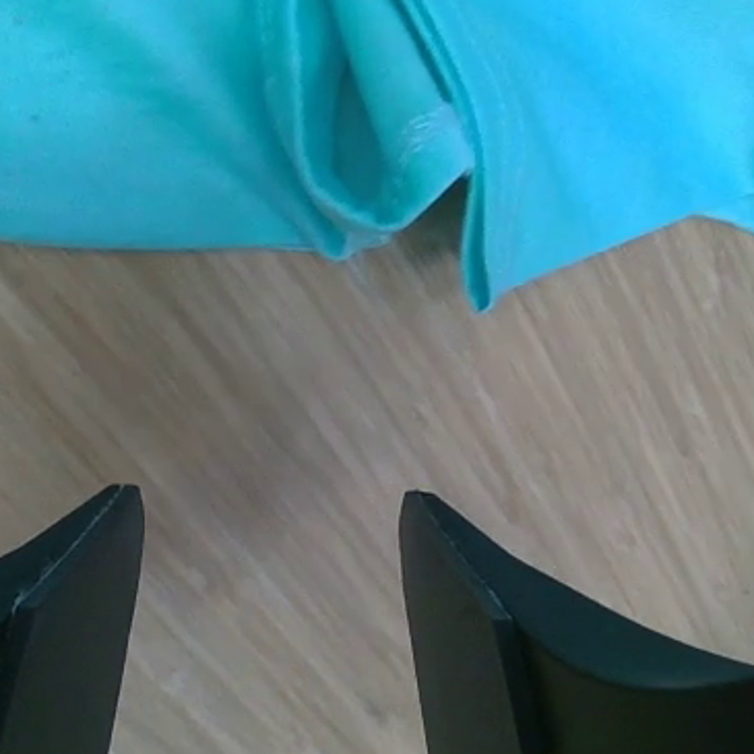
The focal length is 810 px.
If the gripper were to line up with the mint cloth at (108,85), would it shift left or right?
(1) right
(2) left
(2)
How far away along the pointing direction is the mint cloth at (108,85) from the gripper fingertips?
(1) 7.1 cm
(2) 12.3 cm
(1)
